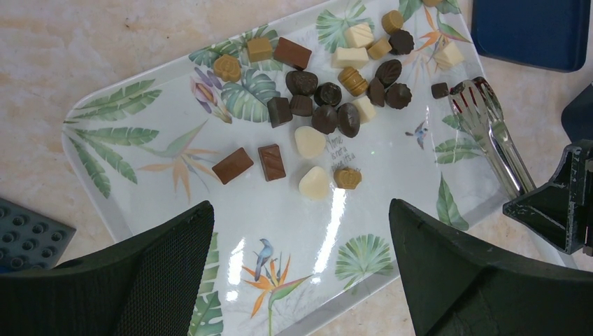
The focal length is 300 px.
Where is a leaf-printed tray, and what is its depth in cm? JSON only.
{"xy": [155, 127], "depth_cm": 29.2}
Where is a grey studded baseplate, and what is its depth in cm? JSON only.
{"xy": [36, 238], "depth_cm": 26.5}
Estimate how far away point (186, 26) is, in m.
0.303
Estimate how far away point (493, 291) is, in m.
0.068
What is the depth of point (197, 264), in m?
0.125
